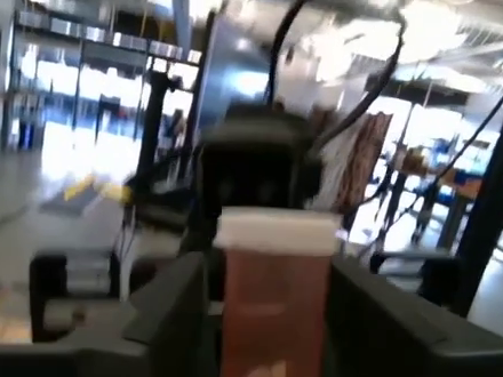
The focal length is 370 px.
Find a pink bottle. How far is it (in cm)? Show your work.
Position in the image: (279, 243)
Opposite edges: (224, 309), (324, 309)
Span in the image = 324 - 224 = 100 px
Real span ≈ 2.2 cm
Distance = focal length · real span / span in the image = 370 · 2.2 / 100 = 8.1 cm
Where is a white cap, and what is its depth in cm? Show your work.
Position in the image: (258, 229)
Opposite edges: (218, 227), (336, 235)
Span in the image = √((336 - 218)² + (235 - 227)²) = 118 px
Real span ≈ 2.5 cm
Distance = focal length · real span / span in the image = 370 · 2.5 / 118 = 7.8 cm
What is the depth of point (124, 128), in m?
4.97
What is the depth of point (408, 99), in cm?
402.8
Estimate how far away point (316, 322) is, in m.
0.08
